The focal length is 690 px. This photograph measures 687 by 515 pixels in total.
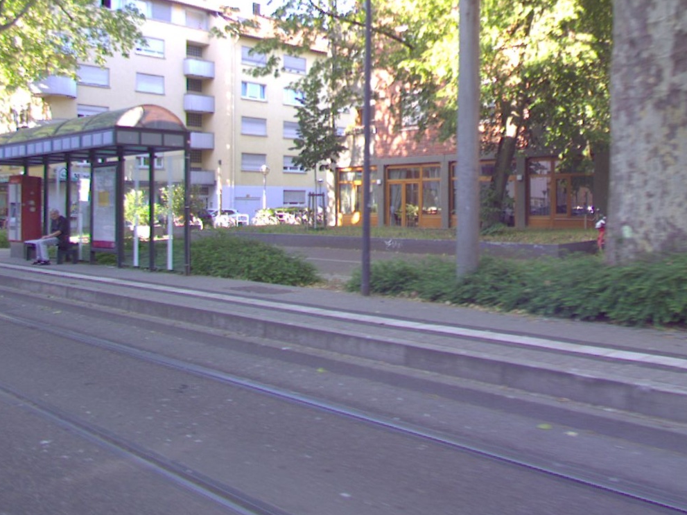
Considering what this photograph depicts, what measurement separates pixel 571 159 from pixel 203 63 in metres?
37.4

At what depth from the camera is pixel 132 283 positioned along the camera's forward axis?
39.3ft

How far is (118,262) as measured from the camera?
14.8 meters

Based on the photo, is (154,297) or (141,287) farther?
(141,287)

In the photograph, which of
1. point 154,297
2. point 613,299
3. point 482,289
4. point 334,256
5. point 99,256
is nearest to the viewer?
point 613,299

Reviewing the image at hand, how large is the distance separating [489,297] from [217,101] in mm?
48886

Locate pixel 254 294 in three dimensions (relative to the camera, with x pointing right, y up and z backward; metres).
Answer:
(-1.25, -0.50, -10.14)

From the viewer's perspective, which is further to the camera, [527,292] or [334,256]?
[334,256]

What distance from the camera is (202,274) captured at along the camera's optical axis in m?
13.2

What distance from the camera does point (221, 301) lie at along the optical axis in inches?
356

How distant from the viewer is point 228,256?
13.1m

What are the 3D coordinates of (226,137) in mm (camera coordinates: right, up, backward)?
(-8854, 8960, -53431)

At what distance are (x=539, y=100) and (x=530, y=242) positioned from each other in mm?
6500

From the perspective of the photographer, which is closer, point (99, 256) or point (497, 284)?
point (497, 284)

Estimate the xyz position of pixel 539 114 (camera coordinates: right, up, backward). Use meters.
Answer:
(6.53, 4.64, -22.20)

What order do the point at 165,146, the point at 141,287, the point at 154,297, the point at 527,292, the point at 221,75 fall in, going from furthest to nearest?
1. the point at 221,75
2. the point at 165,146
3. the point at 141,287
4. the point at 154,297
5. the point at 527,292

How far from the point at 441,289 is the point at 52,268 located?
32.8 ft

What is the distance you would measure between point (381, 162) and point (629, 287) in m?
27.0

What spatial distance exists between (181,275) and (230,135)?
1624 inches

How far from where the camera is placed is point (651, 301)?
21.2 feet

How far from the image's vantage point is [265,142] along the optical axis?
55357 millimetres

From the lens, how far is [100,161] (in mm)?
15355

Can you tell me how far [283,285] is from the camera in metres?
12.5
